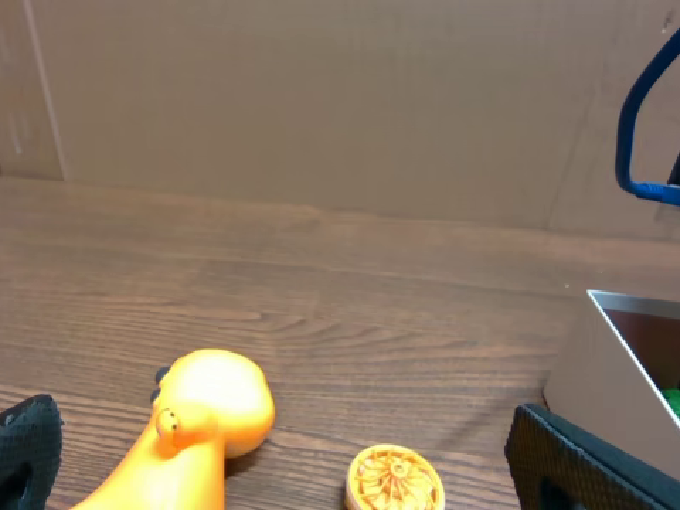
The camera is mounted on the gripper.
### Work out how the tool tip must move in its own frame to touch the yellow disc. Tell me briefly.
Looks like 57 mm to the right, 145 mm down and 101 mm forward.

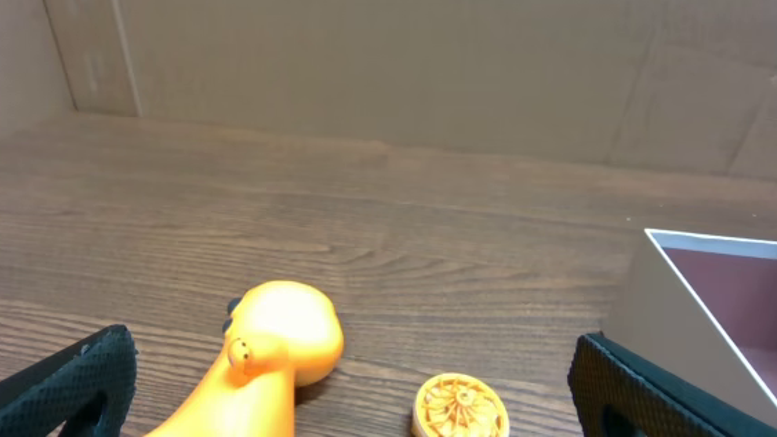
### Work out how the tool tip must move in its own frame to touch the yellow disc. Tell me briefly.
Looks like 56 mm to the right, 144 mm down and 100 mm forward.

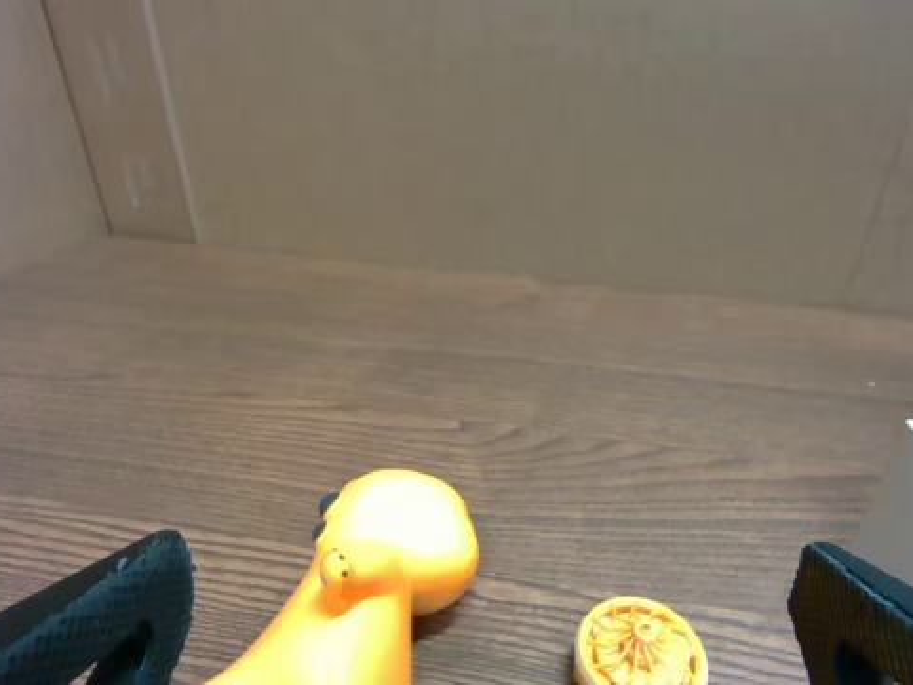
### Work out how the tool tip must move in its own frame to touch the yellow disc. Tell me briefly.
Looks like 56 mm to the right, 144 mm down and 100 mm forward.

